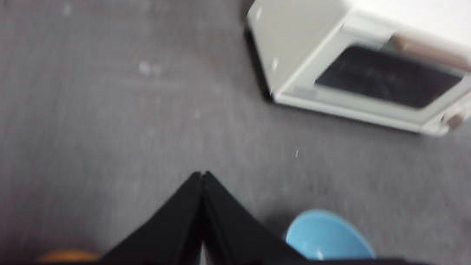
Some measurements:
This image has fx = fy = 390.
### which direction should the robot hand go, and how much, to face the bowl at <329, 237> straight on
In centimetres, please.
right 14.2 cm; down 22.2 cm

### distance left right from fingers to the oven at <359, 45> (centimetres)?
right 19.8 cm

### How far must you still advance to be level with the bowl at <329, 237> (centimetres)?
about 25.6 cm

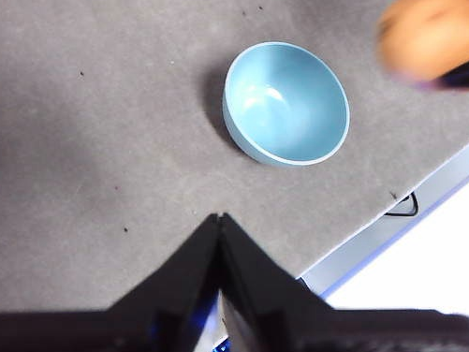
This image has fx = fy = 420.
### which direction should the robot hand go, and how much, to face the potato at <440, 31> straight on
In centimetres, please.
right 9.5 cm; up 5.1 cm

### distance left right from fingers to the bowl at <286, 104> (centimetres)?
right 6.7 cm

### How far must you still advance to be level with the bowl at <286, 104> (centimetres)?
about 30.7 cm

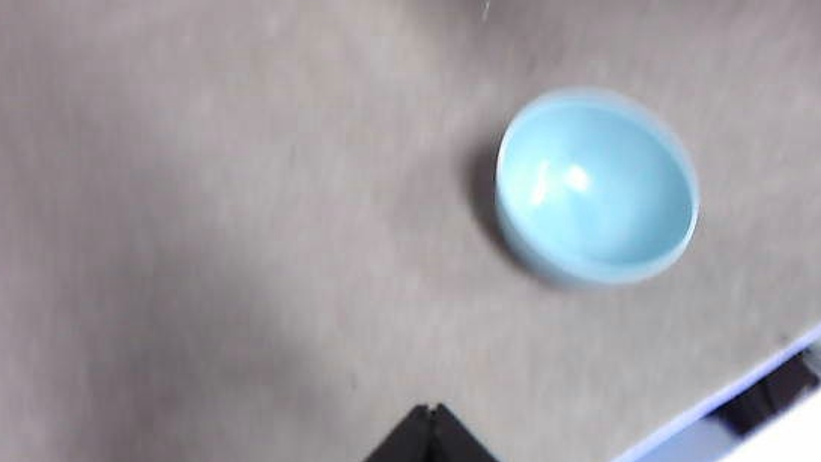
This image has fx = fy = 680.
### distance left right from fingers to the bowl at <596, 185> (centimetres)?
right 10.7 cm

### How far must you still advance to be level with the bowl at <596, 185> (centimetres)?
about 33.3 cm

